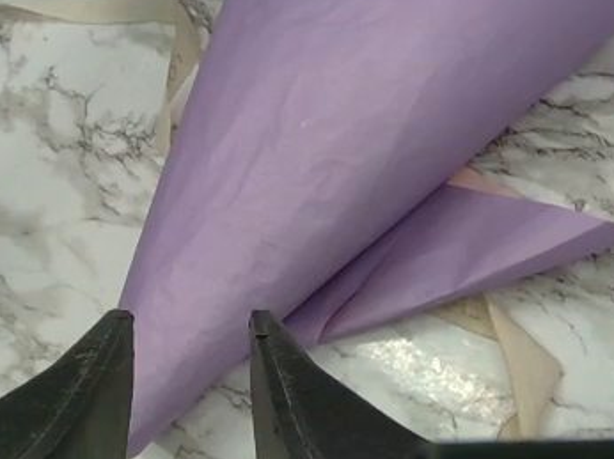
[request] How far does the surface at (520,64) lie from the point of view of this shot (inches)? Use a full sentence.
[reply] From where the picture was taken, the surface at (520,64) is about 12.5 inches away.
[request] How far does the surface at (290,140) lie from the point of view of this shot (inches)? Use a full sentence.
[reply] From where the picture was taken, the surface at (290,140) is about 12.1 inches away.
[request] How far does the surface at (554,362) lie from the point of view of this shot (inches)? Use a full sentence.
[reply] From where the picture was taken, the surface at (554,362) is about 12.4 inches away.
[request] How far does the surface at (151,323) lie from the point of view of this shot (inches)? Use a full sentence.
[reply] From where the picture was taken, the surface at (151,323) is about 12.0 inches away.
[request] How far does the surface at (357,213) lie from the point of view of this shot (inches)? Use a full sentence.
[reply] From where the picture was taken, the surface at (357,213) is about 12.3 inches away.
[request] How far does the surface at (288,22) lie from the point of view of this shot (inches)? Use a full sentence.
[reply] From where the picture was taken, the surface at (288,22) is about 12.6 inches away.
